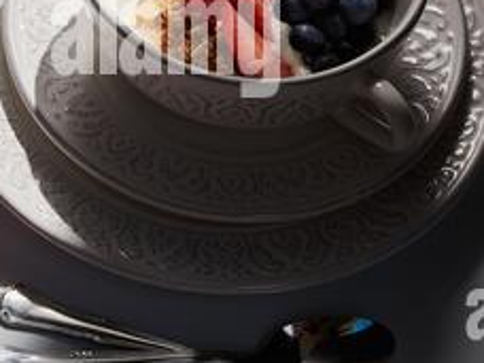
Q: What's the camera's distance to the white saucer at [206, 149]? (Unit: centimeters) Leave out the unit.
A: 91.1
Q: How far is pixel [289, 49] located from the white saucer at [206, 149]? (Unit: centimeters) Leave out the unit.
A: 5.4
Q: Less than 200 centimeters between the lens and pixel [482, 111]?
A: yes
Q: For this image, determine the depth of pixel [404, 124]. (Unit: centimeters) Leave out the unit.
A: 88.4
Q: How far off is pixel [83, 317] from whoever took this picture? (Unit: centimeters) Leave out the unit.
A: 88.6
